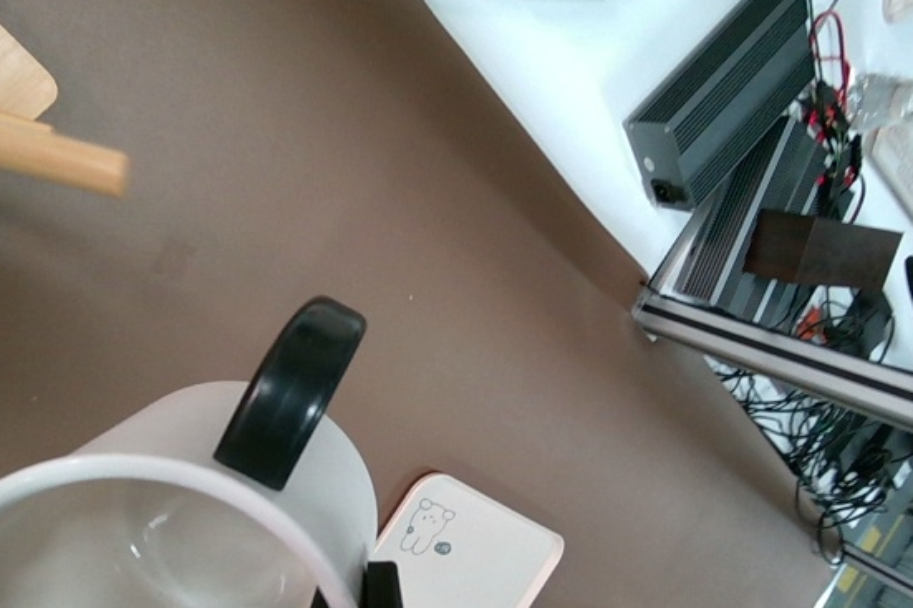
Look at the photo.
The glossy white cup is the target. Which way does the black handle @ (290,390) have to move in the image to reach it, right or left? left
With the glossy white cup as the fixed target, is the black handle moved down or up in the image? down
